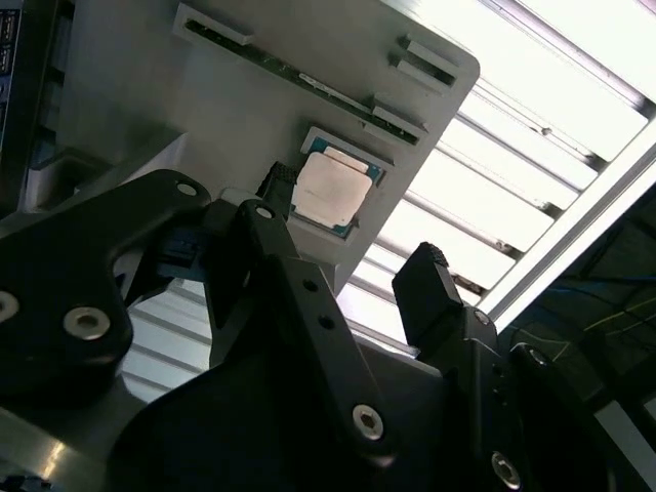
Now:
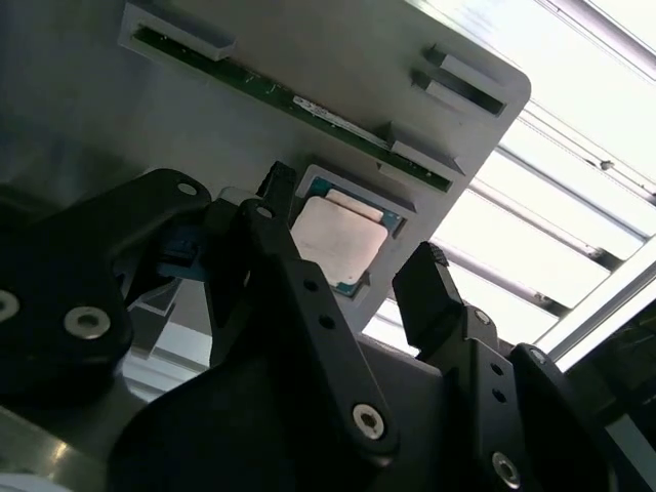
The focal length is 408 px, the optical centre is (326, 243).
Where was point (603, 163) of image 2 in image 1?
[543, 130]
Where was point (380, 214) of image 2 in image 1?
[366, 167]
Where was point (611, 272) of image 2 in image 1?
[555, 220]
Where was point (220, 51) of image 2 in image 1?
[246, 38]
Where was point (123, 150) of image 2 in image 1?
[166, 116]
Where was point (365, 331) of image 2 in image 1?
[356, 272]
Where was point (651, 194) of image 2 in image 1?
[584, 156]
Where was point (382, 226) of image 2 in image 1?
[368, 176]
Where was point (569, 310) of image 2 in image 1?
[523, 253]
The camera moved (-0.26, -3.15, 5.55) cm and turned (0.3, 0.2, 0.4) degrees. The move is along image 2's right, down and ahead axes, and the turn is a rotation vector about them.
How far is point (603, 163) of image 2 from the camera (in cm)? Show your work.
Same point in image 1: (543, 130)
Lens distortion: small
With the camera's turn undone = (543, 130) rotated by (-0.3, -0.2, -0.4) degrees = (540, 131)
Disparity in x = 540 - 603 = -63 px
Pixels from centre = 540 - 326 = 214 px
Depth = (focal length · move right - pixels from centre · move ahead) / disparity = (408 · (-0.26) - 214 · 5.55) / (-63) = (-106.08 - 1187.7) / (-63) = -1293.78 / (-63) = 20.5 cm
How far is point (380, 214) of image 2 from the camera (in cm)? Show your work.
Same point in image 1: (366, 167)
Lens distortion: small
With the camera's turn undone = (366, 167) rotated by (-0.3, -0.2, -0.4) degrees = (364, 169)
Disparity in y = 169 - 214 = -45 px
Pixels from centre = 169 - 243 = -74 px
Depth = (focal length · move down - pixels from centre · move ahead) / disparity = (408 · (-3.15) - (-74) · 5.55) / (-45) = (-1285.2 - (-410.7)) / (-45) = -874.5 / (-45) = 19.4 cm
